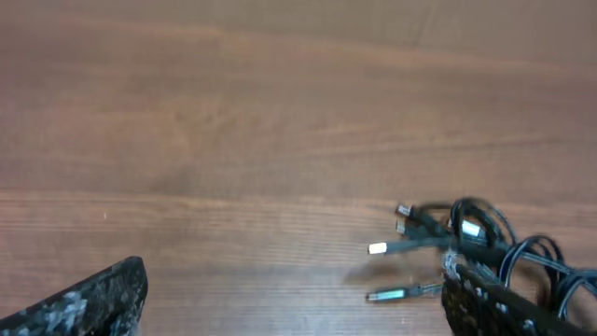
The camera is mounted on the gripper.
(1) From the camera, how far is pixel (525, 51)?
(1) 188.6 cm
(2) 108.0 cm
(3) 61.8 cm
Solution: (3) 61.8 cm
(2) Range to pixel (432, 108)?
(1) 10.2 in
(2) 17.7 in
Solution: (2) 17.7 in
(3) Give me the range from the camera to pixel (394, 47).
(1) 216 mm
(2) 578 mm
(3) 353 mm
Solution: (2) 578 mm
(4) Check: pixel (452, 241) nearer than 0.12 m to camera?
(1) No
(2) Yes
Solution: (1) No
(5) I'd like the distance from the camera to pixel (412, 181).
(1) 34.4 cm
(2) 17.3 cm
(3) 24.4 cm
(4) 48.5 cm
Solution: (1) 34.4 cm
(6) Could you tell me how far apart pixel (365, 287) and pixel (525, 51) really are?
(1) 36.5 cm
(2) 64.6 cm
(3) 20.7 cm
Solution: (2) 64.6 cm
